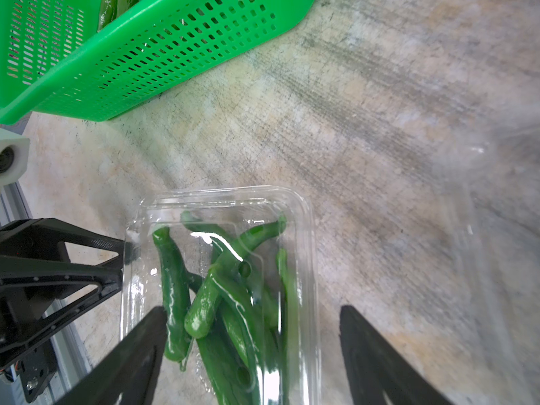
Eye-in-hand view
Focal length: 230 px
[INFO] the green basket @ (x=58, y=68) offset above or below gripper aim (wrist camera): 9 cm up.
[INFO] fingertip-to-green basket lateral offset: 15 cm left.
[INFO] the green basket ahead of fingertips along the tool axis: 13 cm.
[INFO] the container @ (x=247, y=198) forward offset from fingertips along the tool axis: 11 cm.
